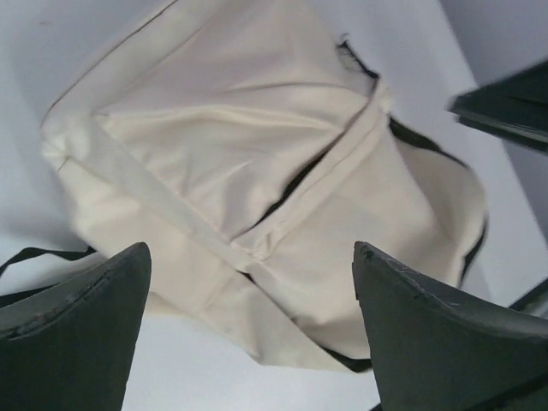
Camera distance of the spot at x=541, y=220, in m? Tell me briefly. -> Around 0.707 m.
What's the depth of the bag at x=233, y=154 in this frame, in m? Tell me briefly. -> The bag at x=233, y=154 sits about 0.258 m away.
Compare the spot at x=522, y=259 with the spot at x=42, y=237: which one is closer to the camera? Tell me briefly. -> The spot at x=42, y=237, it seems.
